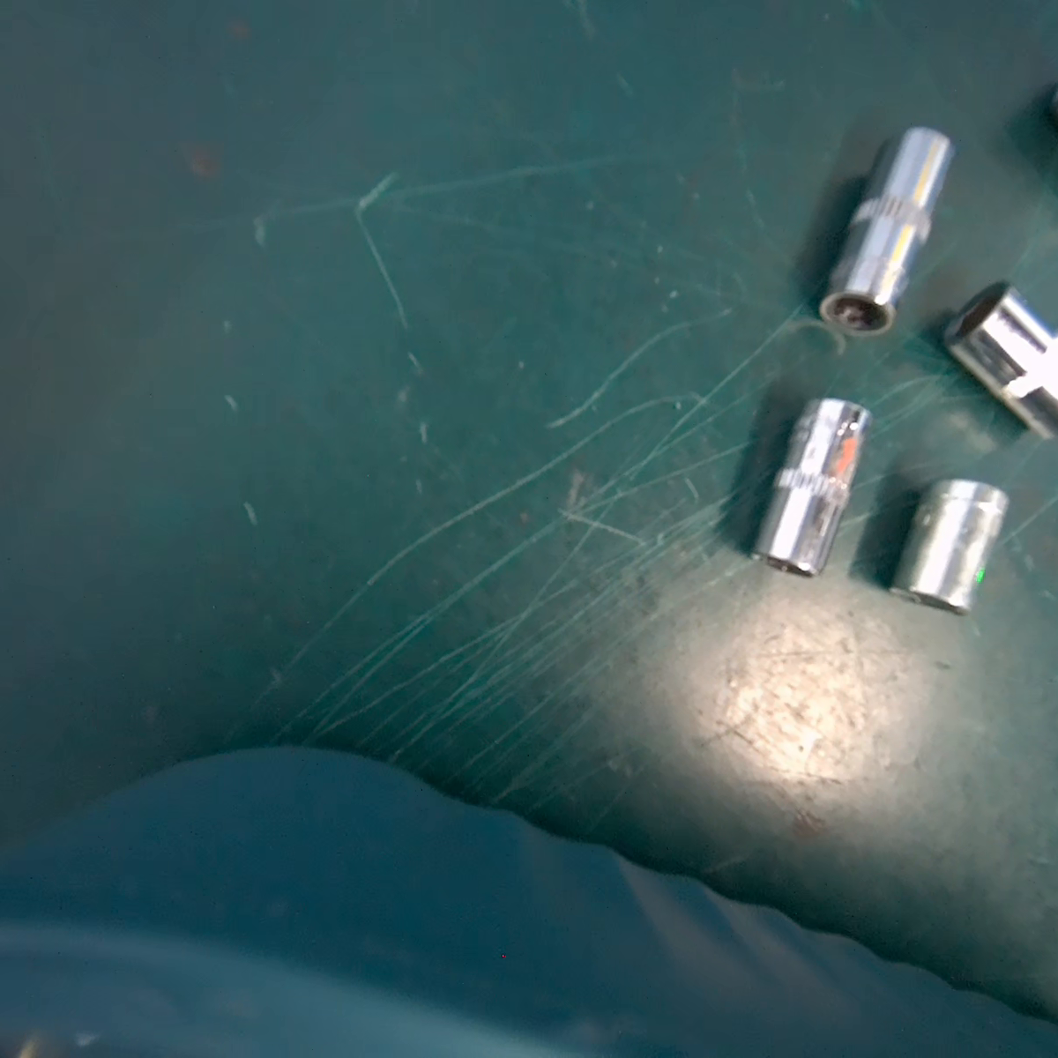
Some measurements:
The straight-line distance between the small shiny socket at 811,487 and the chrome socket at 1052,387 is 4.3 centimetres.
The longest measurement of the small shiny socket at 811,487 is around 2.8 centimetres.
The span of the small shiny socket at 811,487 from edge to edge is 1.2 centimetres.
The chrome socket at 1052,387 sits 9.7 centimetres from the camera.
